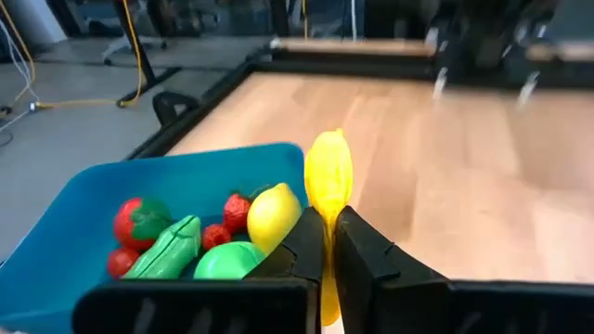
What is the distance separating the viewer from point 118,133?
2.13 metres

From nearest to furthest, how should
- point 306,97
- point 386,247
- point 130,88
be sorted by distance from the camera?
1. point 386,247
2. point 306,97
3. point 130,88

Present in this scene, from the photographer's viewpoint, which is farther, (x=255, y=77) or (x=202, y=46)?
(x=202, y=46)

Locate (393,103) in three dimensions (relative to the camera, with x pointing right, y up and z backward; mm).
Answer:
(126, 90, -406)

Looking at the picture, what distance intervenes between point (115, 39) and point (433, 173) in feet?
14.18

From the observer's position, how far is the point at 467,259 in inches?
8.69

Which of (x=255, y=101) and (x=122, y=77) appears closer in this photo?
(x=255, y=101)

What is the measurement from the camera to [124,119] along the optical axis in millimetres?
2282

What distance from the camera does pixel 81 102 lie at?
2.62m

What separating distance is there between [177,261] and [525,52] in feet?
1.67

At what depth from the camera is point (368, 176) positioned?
0.985 ft

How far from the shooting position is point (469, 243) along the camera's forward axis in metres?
0.23

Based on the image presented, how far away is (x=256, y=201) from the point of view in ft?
0.77

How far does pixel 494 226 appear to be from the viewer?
0.24 m

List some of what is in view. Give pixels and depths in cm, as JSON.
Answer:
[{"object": "lemon", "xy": [272, 215], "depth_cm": 22.0}, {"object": "green cucumber", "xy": [169, 250], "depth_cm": 20.9}]

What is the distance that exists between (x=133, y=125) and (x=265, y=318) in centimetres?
249.9

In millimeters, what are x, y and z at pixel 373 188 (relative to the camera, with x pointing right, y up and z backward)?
(70, -18, -287)

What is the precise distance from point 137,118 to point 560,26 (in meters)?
2.43
